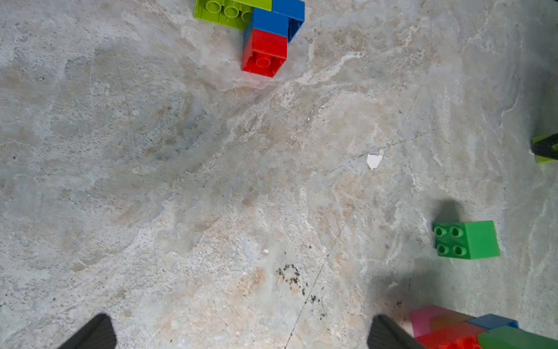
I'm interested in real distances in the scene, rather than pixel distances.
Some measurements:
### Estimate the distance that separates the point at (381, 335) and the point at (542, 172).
0.435 m

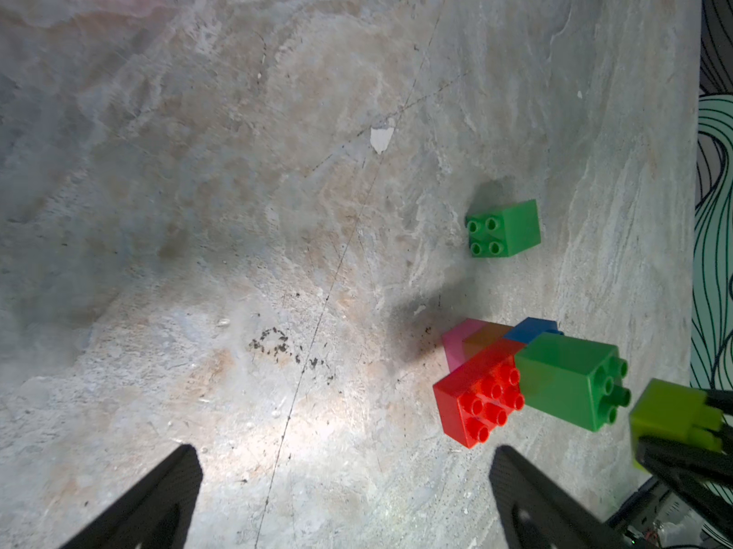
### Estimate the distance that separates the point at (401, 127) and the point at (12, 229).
0.209 m

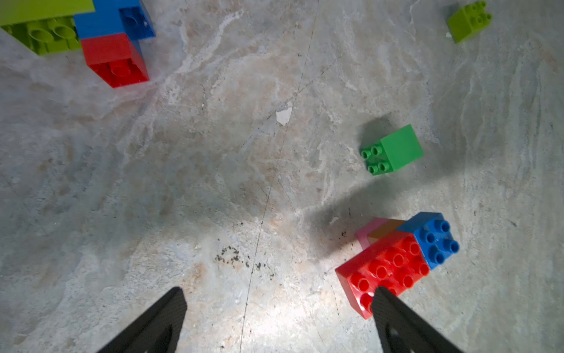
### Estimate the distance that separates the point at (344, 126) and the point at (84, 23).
0.236 m

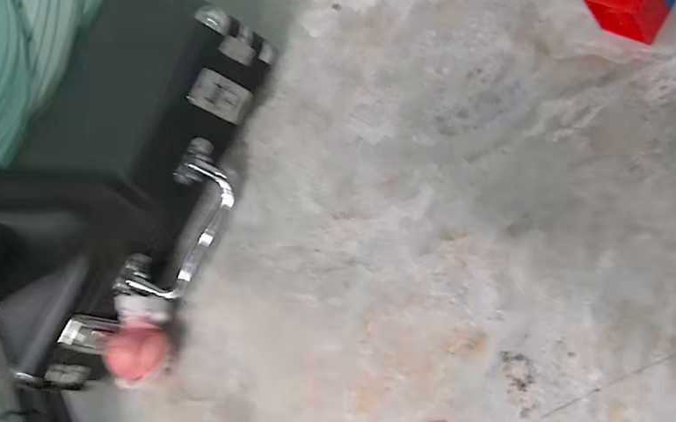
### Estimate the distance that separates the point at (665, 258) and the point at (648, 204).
0.026 m

